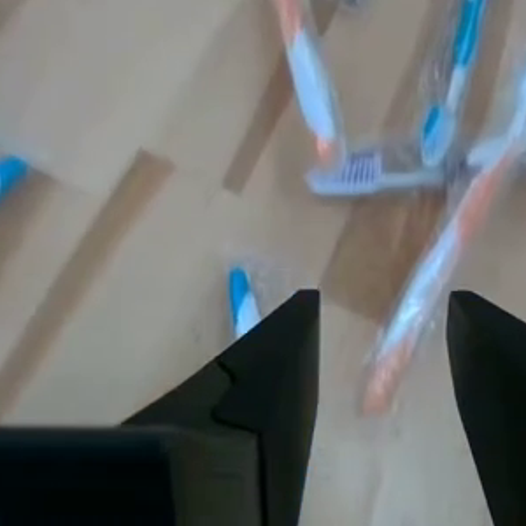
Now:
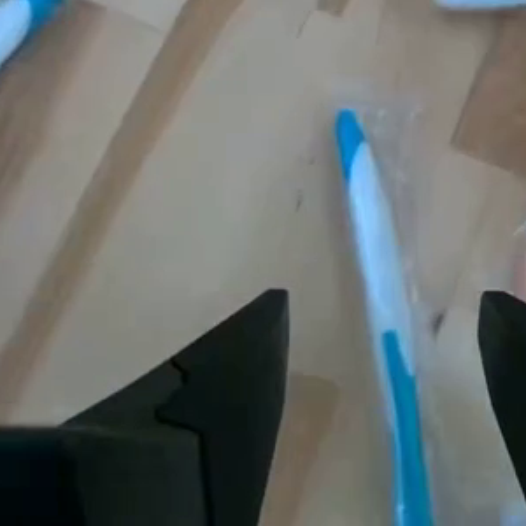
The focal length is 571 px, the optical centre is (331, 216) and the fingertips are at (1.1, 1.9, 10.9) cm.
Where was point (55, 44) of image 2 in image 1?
[15, 207]
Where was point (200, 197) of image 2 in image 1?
[121, 330]
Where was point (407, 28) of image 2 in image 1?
[289, 207]
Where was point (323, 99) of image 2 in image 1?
[222, 256]
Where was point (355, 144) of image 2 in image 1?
[242, 292]
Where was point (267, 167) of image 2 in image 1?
[175, 308]
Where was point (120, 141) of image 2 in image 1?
[60, 283]
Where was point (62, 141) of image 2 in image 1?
[13, 282]
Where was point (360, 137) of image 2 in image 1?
[247, 287]
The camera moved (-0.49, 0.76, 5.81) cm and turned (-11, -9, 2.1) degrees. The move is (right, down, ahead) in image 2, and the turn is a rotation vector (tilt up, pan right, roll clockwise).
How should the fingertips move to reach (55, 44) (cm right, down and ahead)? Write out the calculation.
Match in image 1: (15, 207)
Lens distortion: small
Corrected for the turn = (15, 207) rotated by (11, 9, -2.1) degrees = (117, 110)
Parallax in y = 110 - 44 = 66 px
Pixels from centre = 110 - 216 = -106 px
Depth = (focal length * move down - pixels from centre * move ahead) / parallax = (571 * 0.76 - (-106) * 5.81) / 66 = (433.96 - (-615.86)) / 66 = 1049.82 / 66 = 15.9 cm
Right of the camera = (x - centre x) * depth / focal length = (55 - 331) * 15.9 / 571 = -7.7 cm
Down from the camera = (y - centre y) * depth / focal length = (44 - 216) * 15.9 / 571 = -4.8 cm
Offset = (right, down, depth) - fingertips = (-7.7, -4.8, 15.9) - (1.1, 1.9, 10.9) = (-8.8, -6.7, 5.0) cm
Between the fingers? no
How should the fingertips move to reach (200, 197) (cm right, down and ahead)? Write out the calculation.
Match in image 1: (121, 330)
Lens distortion: small
Corrected for the turn = (121, 330) rotated by (11, 9, -2.1) degrees = (223, 222)
Parallax in y = 222 - 197 = 25 px
Pixels from centre = 222 - 216 = 6 px
Depth = (focal length * move down - pixels from centre * move ahead) / parallax = (571 * 0.76 - 6 * 5.81) / 25 = (433.96 - 34.86) / 25 = 399.1 / 25 = 16.0 cm
Right of the camera = (x - centre x) * depth / focal length = (200 - 331) * 16.0 / 571 = -3.7 cm
Down from the camera = (y - centre y) * depth / focal length = (197 - 216) * 16.0 / 571 = -0.5 cm
Offset = (right, down, depth) - fingertips = (-3.7, -0.5, 16.0) - (1.1, 1.9, 10.9) = (-4.8, -2.4, 5.1) cm
Between the fingers? no
